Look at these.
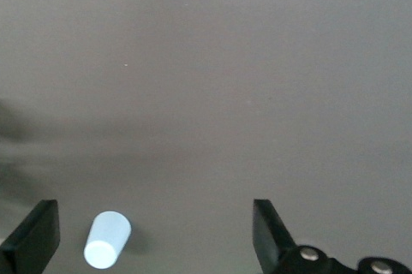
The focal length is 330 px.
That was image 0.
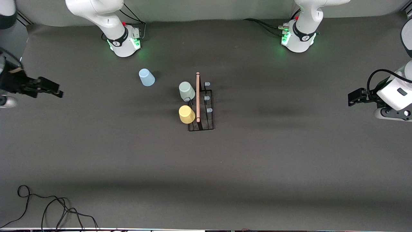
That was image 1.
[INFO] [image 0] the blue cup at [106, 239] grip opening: 69 millimetres
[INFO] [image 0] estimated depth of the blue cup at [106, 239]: 582 millimetres
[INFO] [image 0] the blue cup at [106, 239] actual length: 104 millimetres
